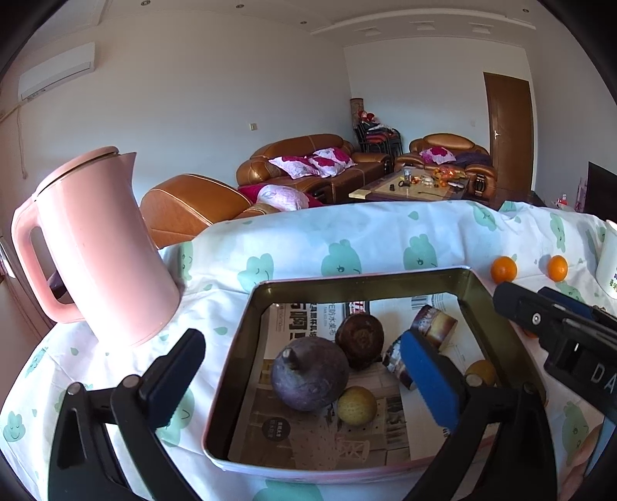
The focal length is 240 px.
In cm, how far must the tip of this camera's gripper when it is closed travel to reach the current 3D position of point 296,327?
7.8

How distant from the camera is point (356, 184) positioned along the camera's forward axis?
8.103 feet

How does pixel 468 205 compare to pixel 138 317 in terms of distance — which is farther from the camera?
pixel 468 205

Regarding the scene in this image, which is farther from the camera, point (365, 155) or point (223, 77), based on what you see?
point (365, 155)

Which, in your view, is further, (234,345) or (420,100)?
(420,100)

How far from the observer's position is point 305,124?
118.31 inches

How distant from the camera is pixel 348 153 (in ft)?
10.66

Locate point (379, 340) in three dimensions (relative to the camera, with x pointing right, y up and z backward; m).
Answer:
(0.057, -0.056, -0.159)

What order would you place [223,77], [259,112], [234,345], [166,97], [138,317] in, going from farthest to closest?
[259,112] > [223,77] > [166,97] > [138,317] > [234,345]

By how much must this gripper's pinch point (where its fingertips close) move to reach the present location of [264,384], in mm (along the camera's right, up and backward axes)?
(-28, -57, -32)

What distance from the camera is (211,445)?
0.299ft

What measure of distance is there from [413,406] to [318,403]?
0.07m

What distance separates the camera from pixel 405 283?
19.5cm

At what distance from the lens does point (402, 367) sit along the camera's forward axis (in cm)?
13.3

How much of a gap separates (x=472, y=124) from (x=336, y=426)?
4.50 meters

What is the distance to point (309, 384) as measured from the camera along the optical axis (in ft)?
0.39

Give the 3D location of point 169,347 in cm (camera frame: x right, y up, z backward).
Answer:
(-13.7, -8.7, -20.6)

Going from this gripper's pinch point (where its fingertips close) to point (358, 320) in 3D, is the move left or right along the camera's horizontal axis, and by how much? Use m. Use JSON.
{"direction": "right", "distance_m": 0.042}

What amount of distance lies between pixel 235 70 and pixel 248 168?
1289 millimetres

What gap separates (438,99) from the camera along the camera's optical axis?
2.78 m

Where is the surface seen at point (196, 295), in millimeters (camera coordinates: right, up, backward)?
(-130, -40, -271)

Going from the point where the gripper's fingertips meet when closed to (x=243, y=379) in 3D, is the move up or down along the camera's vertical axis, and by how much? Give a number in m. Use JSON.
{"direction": "down", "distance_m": 0.050}

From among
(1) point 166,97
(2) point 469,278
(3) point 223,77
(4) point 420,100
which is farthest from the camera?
(4) point 420,100

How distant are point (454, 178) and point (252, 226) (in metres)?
2.14

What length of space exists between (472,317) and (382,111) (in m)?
4.58

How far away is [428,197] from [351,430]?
1.61 m

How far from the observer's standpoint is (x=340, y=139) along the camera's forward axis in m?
3.28
